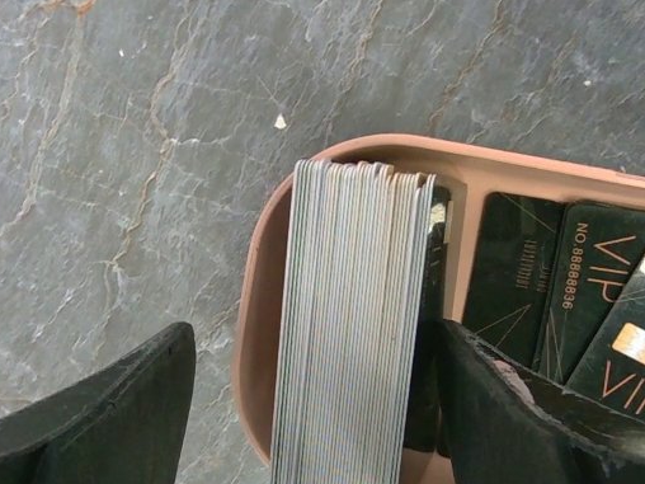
**Current distance from fingertips to the card seen at x=522, y=217? Reply in plain English.**
The fingertips are 2.8 inches from the card seen at x=522, y=217.

**How far is the tan tray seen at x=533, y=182 beyond where the jaws currently end, along the gripper axis? Reply in plain English.**
1.5 inches from the fingertips.

**The gripper must shift which way to line up with the tan tray, left or right? Reply in plain English.**
Right, judging by the image.

